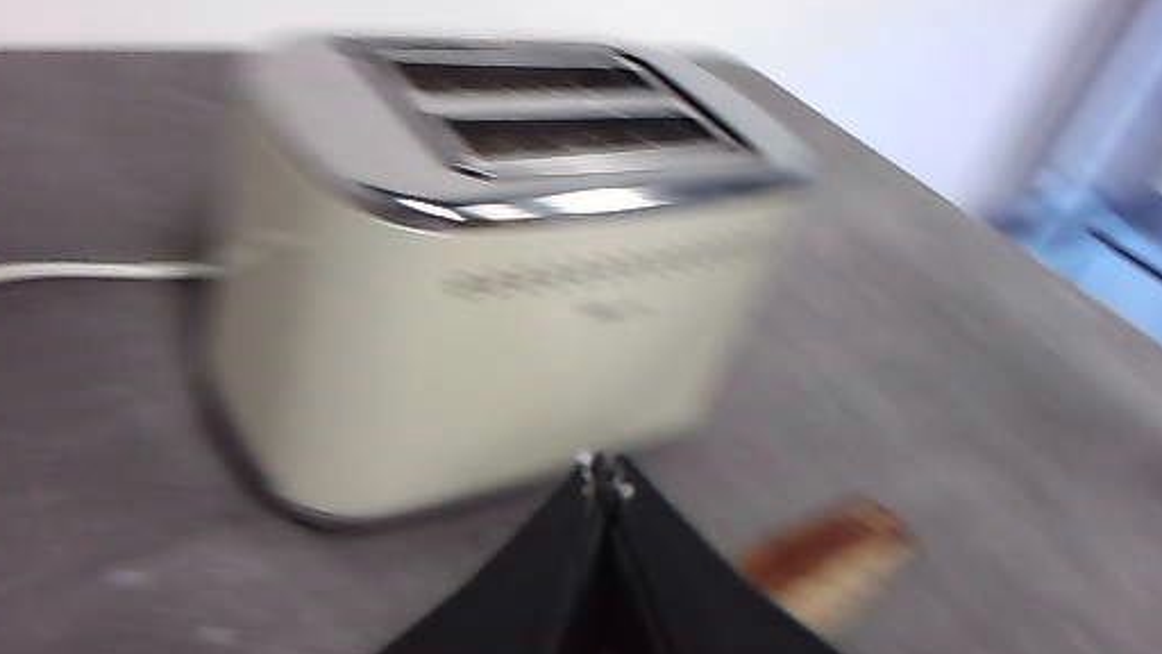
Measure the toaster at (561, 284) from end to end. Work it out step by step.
True size ≈ 24.6 cm
Edge pixels: (222, 275), (758, 290)
Size in pixels = √((758 − 222)² + (290 − 275)²) = 536 px
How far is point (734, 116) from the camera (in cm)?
50.6
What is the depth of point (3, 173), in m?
0.601
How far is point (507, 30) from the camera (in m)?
1.000
